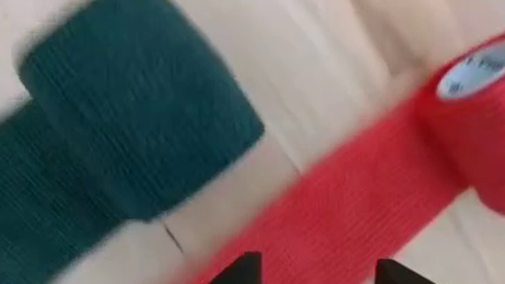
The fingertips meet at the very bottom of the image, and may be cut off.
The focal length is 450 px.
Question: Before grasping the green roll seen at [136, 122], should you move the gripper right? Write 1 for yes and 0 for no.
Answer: 0

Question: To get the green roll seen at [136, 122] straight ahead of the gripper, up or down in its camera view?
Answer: Up.

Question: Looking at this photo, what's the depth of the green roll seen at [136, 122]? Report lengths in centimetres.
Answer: 10 centimetres.

